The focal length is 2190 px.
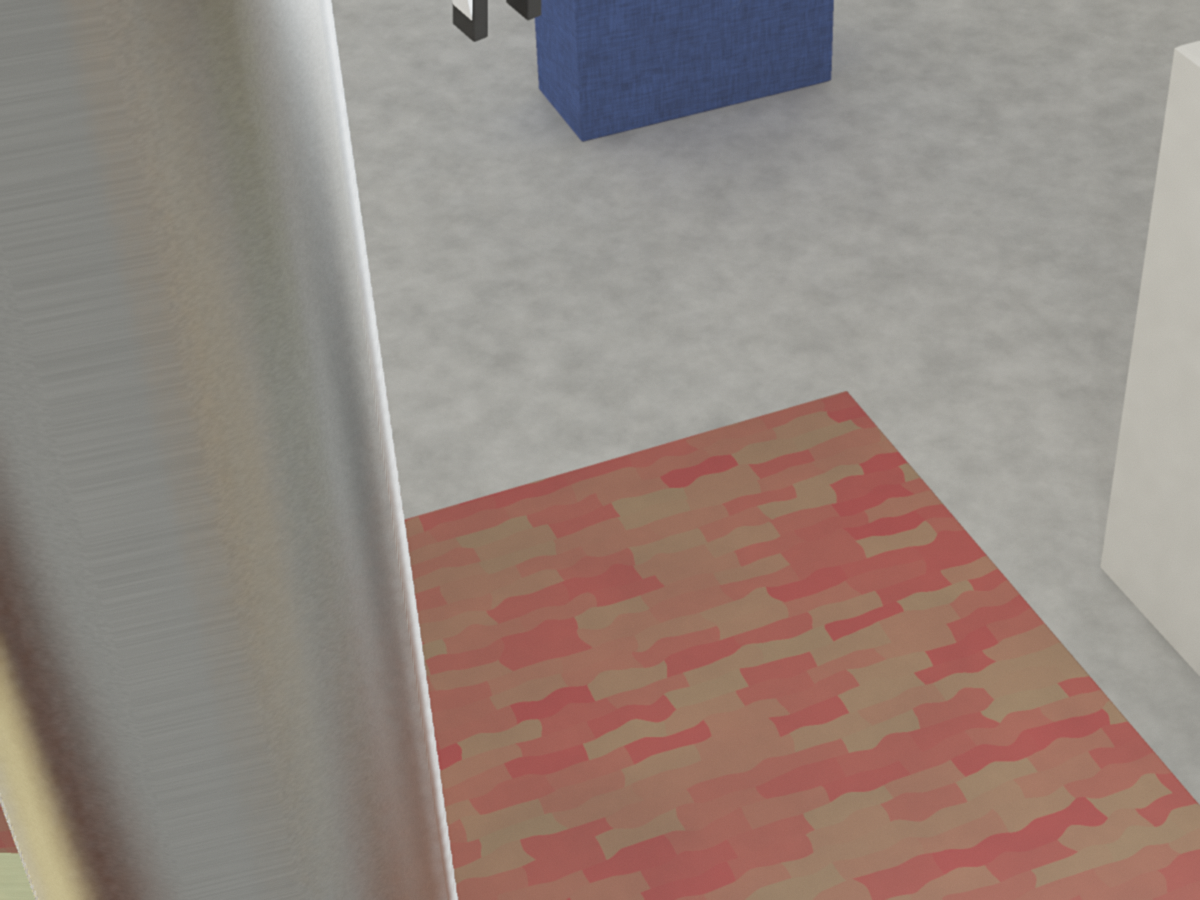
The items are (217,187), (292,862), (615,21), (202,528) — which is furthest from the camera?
(615,21)

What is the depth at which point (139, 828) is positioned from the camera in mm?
365

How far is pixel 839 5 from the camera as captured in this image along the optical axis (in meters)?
3.609

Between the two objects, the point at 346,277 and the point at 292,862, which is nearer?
the point at 346,277

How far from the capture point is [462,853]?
40.88 inches

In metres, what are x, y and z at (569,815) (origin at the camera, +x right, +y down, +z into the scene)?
(-0.015, 0.176, 1.054)

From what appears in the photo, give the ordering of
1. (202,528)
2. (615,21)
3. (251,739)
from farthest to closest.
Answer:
(615,21) → (251,739) → (202,528)

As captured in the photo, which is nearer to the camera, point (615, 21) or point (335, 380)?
point (335, 380)

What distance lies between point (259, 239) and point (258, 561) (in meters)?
0.057

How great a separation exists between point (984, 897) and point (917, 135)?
238.9cm

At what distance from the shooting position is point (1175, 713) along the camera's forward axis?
2335 mm

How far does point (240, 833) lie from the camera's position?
0.369 metres

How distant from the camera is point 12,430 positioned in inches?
11.97

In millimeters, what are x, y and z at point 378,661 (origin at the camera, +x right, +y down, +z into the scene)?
(-38, 36, 372)

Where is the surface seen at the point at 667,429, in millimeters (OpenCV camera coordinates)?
(85, -26, 2747)

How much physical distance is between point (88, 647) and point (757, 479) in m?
0.928

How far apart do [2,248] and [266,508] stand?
64 mm

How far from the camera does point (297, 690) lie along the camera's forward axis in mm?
355

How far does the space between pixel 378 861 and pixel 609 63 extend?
2.908 meters

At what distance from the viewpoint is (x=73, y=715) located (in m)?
0.347

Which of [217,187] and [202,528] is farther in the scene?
[202,528]

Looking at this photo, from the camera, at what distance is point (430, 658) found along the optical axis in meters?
1.142

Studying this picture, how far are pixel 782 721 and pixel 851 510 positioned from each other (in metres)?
0.168
